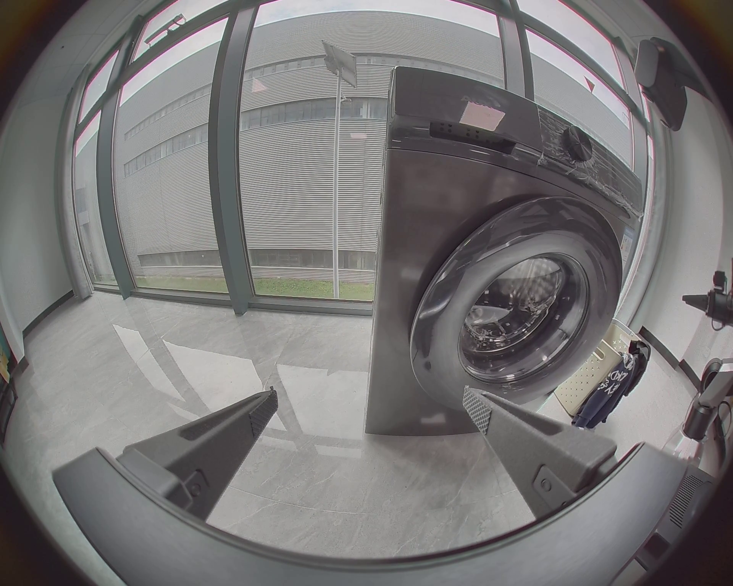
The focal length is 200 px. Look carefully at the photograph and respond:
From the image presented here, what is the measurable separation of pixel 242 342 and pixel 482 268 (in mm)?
1054

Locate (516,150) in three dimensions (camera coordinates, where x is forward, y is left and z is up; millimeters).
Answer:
(190, -203, 192)

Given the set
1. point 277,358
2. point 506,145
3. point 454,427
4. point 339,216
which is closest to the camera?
point 506,145

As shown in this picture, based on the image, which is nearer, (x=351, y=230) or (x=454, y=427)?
(x=454, y=427)

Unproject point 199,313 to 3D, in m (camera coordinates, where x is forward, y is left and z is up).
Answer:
(1.076, 1.104, -0.136)

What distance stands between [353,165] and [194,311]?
52.62 inches

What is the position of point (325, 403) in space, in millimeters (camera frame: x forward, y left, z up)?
(646, 144, -397)

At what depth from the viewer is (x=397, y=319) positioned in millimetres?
331

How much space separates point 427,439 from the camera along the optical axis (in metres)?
0.532

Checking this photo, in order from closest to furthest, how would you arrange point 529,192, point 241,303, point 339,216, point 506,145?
point 506,145 < point 529,192 < point 339,216 < point 241,303

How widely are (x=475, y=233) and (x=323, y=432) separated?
672 mm

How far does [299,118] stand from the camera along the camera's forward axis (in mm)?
743

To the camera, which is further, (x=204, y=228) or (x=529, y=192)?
(x=204, y=228)

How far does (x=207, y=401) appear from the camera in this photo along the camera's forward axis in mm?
569

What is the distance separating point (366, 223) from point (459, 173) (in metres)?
0.796

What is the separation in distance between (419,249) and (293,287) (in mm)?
1036

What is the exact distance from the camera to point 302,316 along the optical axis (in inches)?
44.46

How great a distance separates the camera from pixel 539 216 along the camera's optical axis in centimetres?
22.4

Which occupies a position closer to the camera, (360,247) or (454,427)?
(454,427)

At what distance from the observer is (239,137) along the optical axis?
0.773m

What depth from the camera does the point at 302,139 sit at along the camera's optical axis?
79.3 cm

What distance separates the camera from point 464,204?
239 millimetres

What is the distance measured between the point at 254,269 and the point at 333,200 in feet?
2.106
